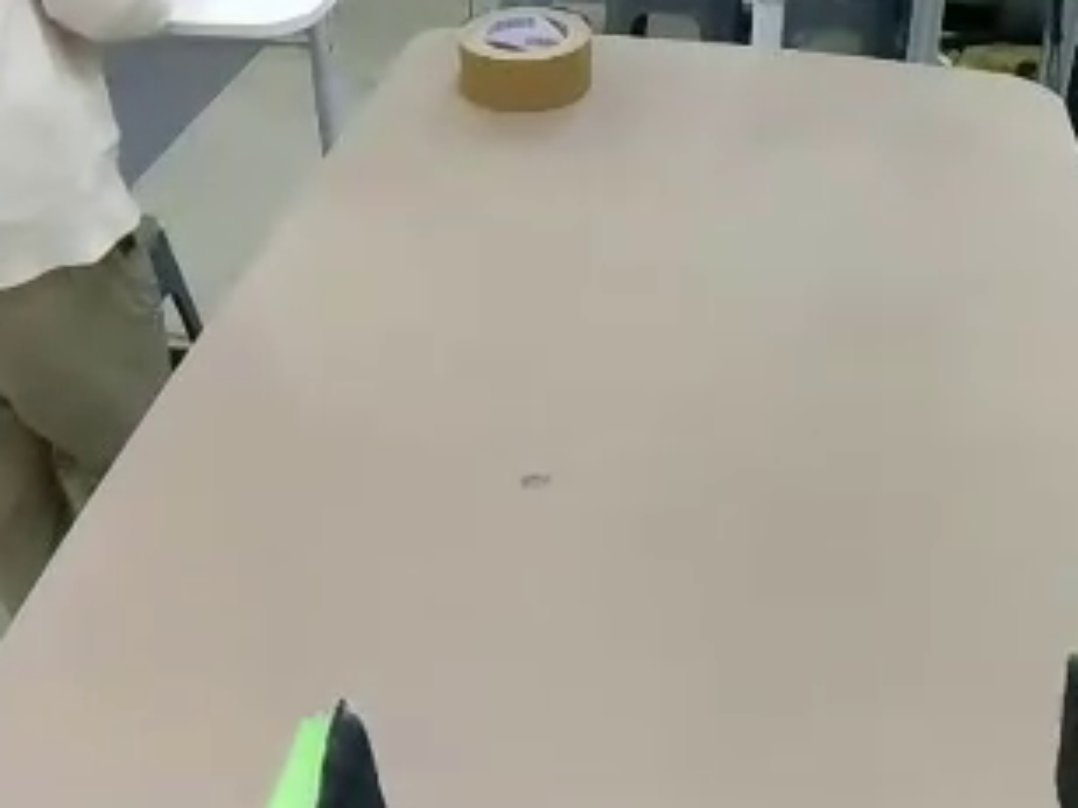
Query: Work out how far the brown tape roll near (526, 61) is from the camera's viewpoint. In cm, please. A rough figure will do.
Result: 99 centimetres.
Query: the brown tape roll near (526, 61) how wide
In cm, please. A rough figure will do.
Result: 11 centimetres.
